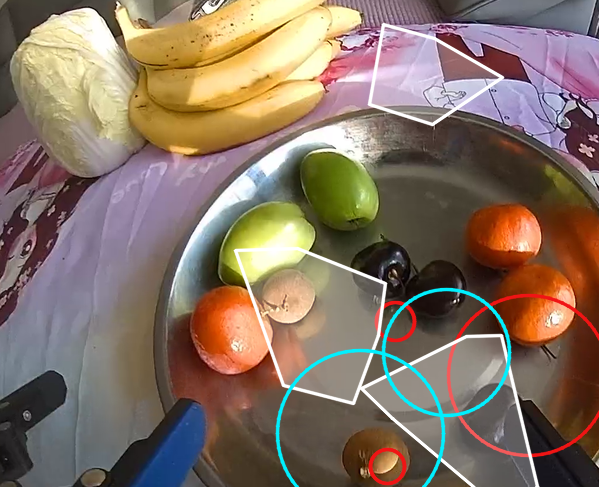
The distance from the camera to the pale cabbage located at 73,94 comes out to 9 inches.
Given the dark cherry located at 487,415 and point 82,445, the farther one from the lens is point 82,445.
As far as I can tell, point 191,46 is 10 inches from the camera.
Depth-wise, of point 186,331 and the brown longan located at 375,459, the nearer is the brown longan located at 375,459.
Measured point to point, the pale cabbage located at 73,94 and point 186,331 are 9 inches apart.
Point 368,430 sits 5 inches from the camera.
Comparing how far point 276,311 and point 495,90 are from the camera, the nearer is point 276,311.
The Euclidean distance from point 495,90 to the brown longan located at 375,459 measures 11 inches.
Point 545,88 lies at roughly 9 inches from the camera.
